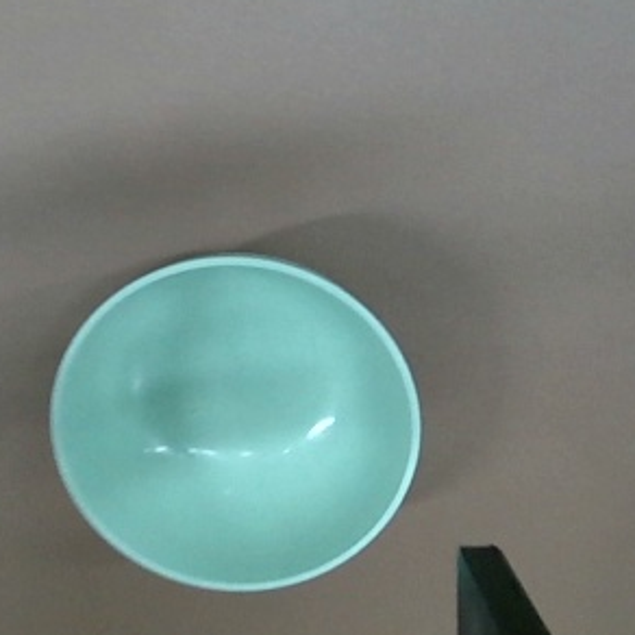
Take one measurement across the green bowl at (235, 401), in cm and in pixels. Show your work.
Physical size ≈ 13.4 cm
Opposite edges: (110, 298), (359, 547)
Size in the image = √((359 - 110)² + (547 - 298)²) = 352 px
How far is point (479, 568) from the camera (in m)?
0.137
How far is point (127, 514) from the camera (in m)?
0.335
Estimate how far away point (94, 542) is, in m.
0.386
